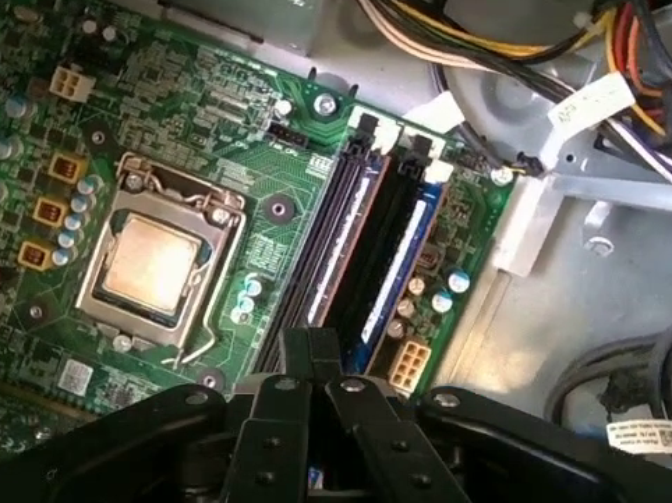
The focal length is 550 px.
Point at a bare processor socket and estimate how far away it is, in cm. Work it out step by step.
Location: (152, 264)
Opposite edges: (140, 338), (191, 177)
Apparent size = √((191 - 140)² + (338 - 177)²) = 169 px
Actual size ≈ 6.7 cm
Distance from the camera = focal length · actual size / apparent size = 550 · 6.7 / 169 = 21.8 cm
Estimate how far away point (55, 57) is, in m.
0.21
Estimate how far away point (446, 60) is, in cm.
20.9
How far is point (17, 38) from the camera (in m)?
0.21
